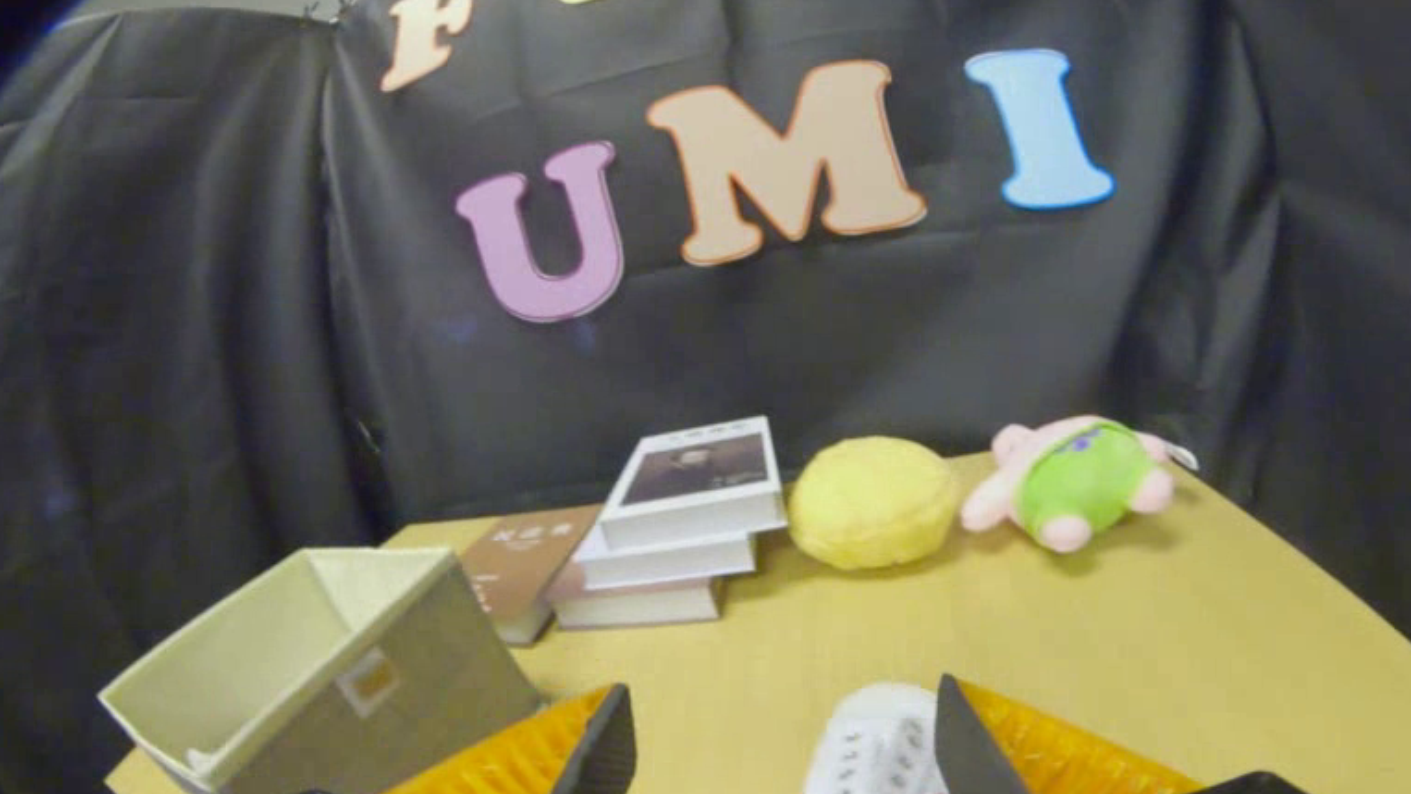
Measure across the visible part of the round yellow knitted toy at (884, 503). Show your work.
Physical size: about 16.4 cm
Opposite edges: (788, 503), (958, 503)
Size in the image = 958 - 788 = 170 px
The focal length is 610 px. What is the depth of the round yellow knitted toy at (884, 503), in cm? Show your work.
Depth = focal length * physical size / size in the image = 610 * 16.4 / 170 = 58.8 cm
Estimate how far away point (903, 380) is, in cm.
95.7
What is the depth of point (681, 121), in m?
0.83
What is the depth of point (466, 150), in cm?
86.4
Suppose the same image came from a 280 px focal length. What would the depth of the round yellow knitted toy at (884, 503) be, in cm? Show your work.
Depth = focal length * physical size / size in the image = 280 * 16.4 / 170 = 27.0 cm
